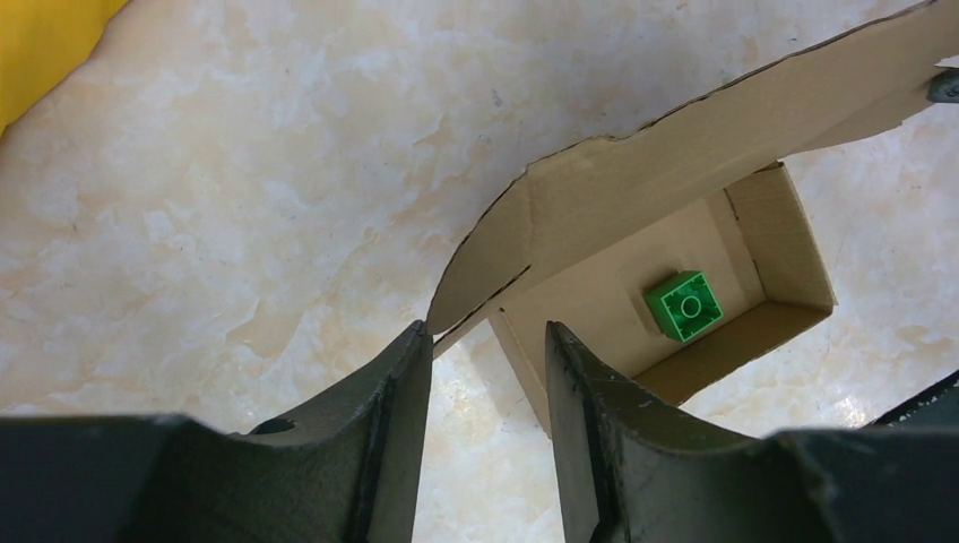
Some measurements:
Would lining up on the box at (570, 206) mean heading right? yes
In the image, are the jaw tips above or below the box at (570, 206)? below
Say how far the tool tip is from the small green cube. 7.3 inches
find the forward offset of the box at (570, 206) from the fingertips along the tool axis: 0.5 inches
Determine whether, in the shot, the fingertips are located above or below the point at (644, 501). above
